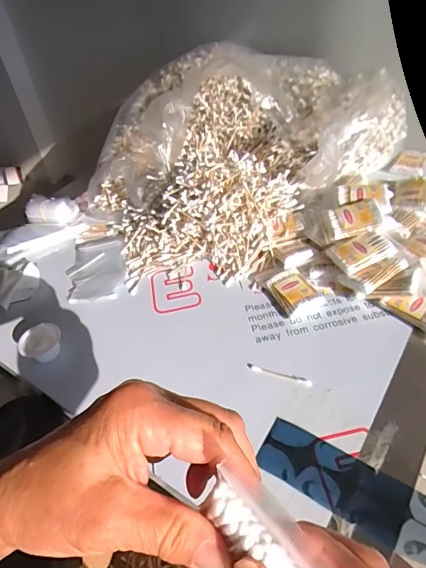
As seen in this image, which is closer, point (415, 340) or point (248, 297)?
point (415, 340)

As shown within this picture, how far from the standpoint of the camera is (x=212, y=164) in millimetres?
643

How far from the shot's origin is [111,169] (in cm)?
74.5

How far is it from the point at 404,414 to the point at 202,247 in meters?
0.359

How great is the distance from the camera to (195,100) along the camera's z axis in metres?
0.850

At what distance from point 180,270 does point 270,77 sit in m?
0.495

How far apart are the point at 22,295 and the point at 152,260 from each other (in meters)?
0.210

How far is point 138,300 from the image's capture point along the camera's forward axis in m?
0.609

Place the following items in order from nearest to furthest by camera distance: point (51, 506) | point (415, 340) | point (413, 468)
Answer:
point (51, 506) → point (413, 468) → point (415, 340)

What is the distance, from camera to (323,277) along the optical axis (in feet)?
1.926

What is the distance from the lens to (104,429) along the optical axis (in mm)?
172

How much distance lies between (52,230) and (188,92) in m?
0.335

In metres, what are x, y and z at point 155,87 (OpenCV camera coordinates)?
(-0.128, -0.435, 0.897)

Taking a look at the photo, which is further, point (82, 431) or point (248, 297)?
point (248, 297)

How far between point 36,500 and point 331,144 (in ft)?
1.989

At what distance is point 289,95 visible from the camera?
826 millimetres

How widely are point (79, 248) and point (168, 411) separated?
57.1 centimetres

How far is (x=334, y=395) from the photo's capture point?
470mm

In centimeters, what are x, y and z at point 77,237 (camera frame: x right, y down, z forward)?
(-24.3, -8.3, 72.9)

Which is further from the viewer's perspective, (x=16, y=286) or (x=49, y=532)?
(x=16, y=286)

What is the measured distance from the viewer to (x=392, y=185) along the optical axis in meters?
0.704

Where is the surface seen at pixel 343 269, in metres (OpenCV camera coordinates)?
(0.179, -0.020, 0.559)

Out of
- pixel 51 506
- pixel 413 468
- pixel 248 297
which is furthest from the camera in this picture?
pixel 248 297
